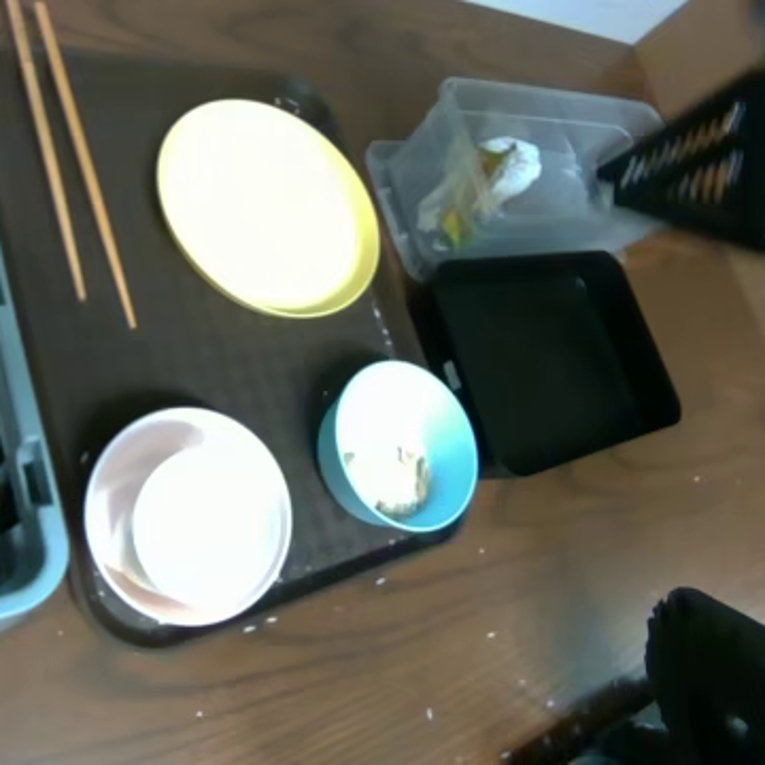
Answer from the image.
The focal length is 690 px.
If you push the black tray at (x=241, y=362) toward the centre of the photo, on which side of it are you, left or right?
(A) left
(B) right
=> (A) left
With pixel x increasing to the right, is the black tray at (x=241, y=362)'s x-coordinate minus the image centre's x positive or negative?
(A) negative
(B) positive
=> (A) negative
